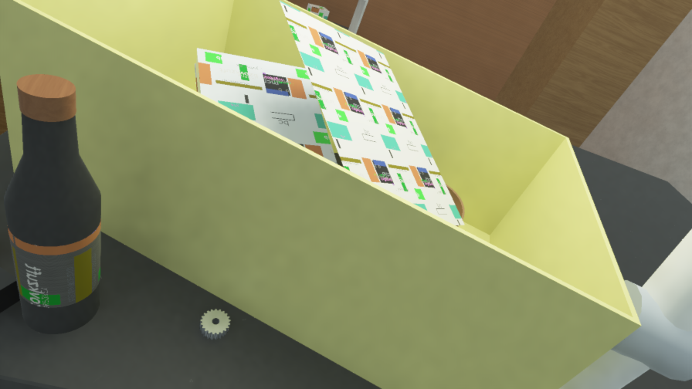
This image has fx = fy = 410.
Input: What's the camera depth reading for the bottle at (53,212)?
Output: About 286 mm.
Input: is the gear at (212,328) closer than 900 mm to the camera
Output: Yep
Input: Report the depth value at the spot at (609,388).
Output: The camera is 411 mm from the spot at (609,388).
